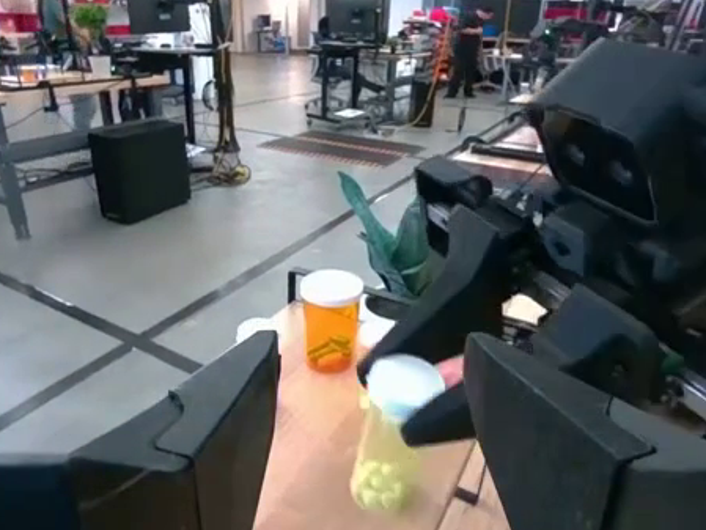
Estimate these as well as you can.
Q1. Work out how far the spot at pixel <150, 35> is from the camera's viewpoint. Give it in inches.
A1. ~144.3 in

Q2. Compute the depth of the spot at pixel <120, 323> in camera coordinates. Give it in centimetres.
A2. ~222.3 cm

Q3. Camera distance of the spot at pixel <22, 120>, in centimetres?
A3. ~294.7 cm

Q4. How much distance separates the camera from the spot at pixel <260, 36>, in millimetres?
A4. ~5904 mm

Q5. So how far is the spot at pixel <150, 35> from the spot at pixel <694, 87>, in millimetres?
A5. ~4181 mm

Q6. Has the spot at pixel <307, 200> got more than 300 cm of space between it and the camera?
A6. Yep

